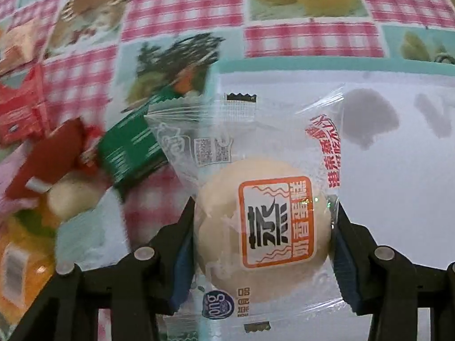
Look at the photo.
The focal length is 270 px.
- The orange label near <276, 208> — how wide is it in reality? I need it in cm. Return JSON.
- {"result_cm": 2.4}
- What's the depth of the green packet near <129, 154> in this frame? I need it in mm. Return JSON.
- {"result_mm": 168}
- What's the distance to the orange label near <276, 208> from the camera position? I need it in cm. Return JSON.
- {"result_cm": 8.5}
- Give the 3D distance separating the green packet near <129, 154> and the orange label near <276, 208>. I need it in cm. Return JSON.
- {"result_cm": 12.4}
